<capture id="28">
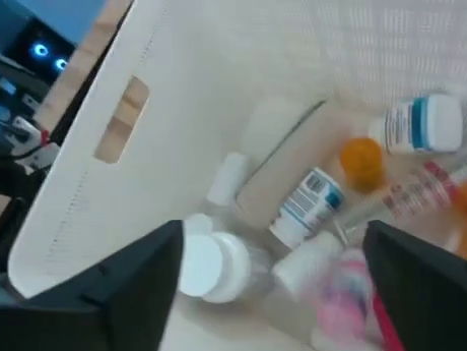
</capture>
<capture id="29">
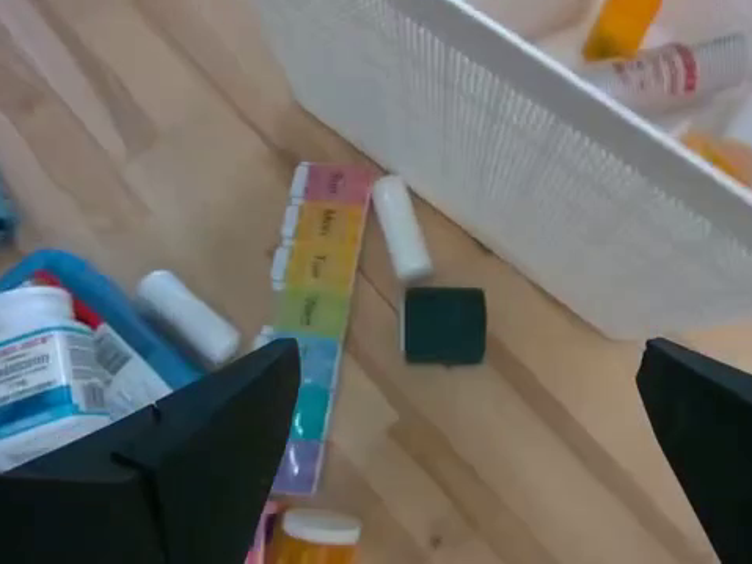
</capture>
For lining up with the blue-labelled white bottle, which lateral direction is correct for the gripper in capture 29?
left

